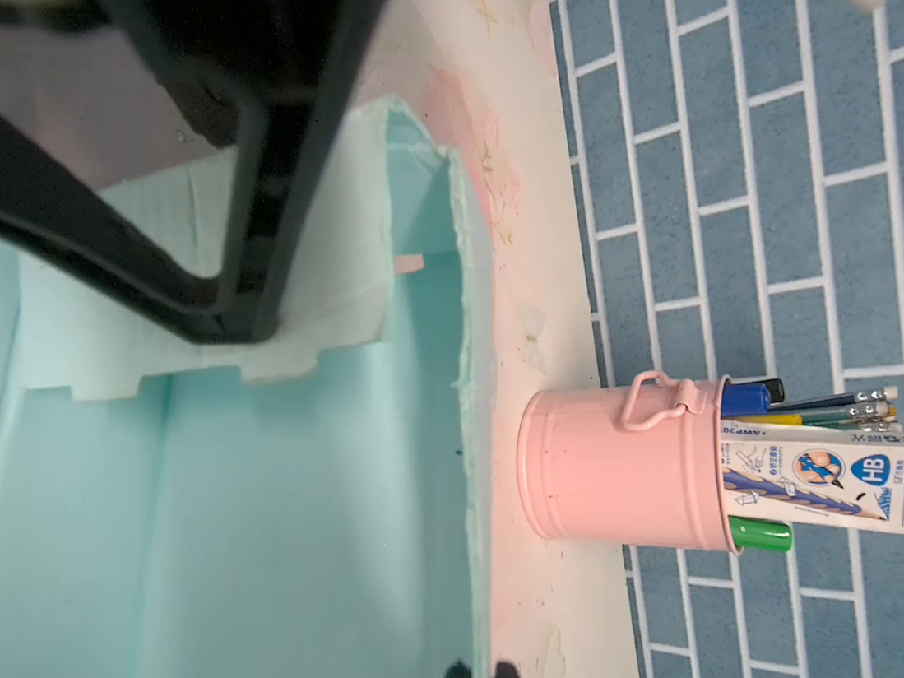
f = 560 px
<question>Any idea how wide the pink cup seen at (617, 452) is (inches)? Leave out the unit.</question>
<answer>5</answer>
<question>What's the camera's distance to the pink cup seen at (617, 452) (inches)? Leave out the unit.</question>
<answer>12</answer>
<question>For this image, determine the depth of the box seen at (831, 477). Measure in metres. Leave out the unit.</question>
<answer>0.30</answer>
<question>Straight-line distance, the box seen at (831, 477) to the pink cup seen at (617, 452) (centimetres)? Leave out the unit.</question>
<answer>11</answer>
